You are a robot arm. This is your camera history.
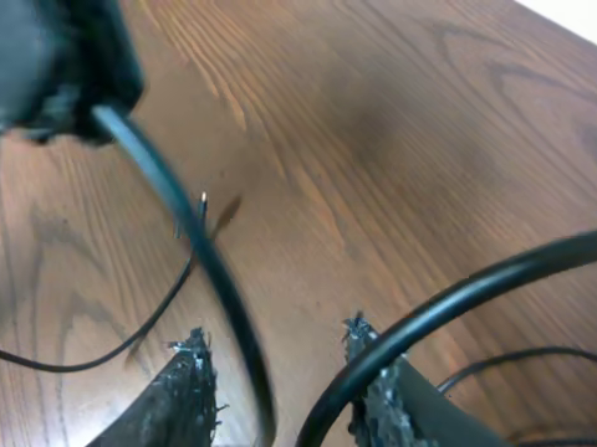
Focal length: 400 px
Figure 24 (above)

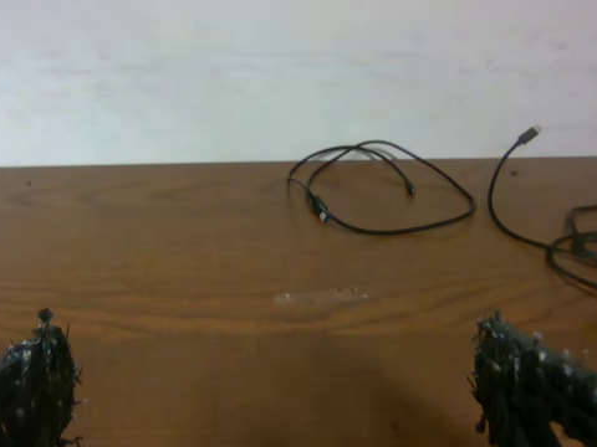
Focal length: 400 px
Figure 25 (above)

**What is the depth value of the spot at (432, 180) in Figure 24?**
Its depth is about 368 millimeters.

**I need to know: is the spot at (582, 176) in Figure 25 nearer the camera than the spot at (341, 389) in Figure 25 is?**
no

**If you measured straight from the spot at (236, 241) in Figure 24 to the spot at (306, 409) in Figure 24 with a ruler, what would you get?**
They're about 145 millimeters apart.

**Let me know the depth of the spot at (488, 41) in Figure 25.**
It's 550 millimeters away.

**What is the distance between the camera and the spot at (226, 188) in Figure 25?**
Its depth is about 540 millimeters.

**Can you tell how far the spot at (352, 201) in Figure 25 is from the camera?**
I'd estimate 510 millimeters.

